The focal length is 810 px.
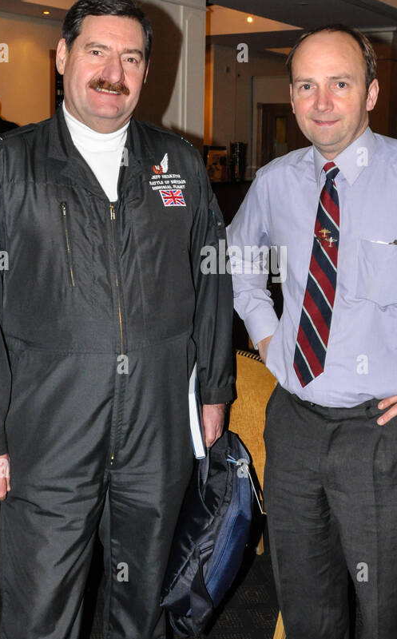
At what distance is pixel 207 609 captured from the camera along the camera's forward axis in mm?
2096

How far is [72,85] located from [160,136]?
270 millimetres

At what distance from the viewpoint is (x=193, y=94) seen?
6.04 metres

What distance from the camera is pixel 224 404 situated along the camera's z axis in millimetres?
2192

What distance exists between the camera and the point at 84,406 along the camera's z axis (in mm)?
1825

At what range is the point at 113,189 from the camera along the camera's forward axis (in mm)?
1893

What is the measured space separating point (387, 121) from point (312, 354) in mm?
8042

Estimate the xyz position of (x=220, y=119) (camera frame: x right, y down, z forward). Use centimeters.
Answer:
(35, -309, 1235)

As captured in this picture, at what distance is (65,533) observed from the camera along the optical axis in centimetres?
186

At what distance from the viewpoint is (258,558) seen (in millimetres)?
3250

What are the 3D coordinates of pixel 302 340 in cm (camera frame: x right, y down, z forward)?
(24, 5, 186)

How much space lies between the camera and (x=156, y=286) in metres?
1.88

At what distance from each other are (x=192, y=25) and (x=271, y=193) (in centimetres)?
439

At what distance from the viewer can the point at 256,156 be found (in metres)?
13.3

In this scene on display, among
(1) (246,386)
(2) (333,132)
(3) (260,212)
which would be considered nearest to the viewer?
(2) (333,132)

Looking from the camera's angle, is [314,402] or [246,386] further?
[246,386]

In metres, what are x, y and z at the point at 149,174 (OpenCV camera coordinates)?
(-0.12, -0.35, 1.92)

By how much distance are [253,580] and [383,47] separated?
7255 millimetres

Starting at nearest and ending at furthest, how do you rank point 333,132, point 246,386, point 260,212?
1. point 333,132
2. point 260,212
3. point 246,386

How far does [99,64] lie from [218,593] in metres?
1.37

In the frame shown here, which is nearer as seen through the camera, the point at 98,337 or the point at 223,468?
the point at 98,337

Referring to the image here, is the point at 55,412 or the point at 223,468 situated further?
the point at 223,468

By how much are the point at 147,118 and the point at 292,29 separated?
4000mm
